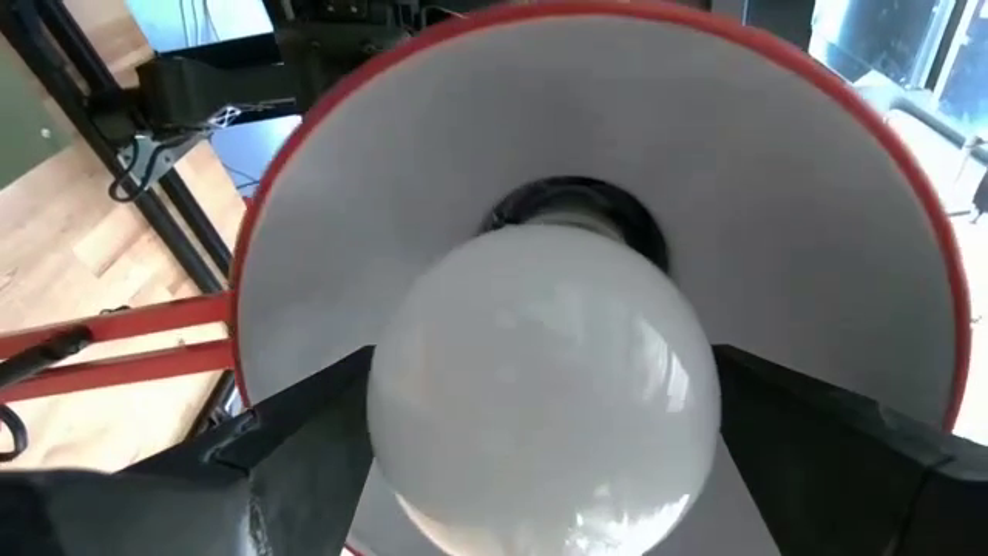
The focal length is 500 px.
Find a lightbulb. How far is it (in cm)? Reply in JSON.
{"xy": [544, 396], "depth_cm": 7.4}
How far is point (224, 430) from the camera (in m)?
0.07
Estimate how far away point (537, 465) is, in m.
0.07
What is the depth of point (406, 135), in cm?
10.2
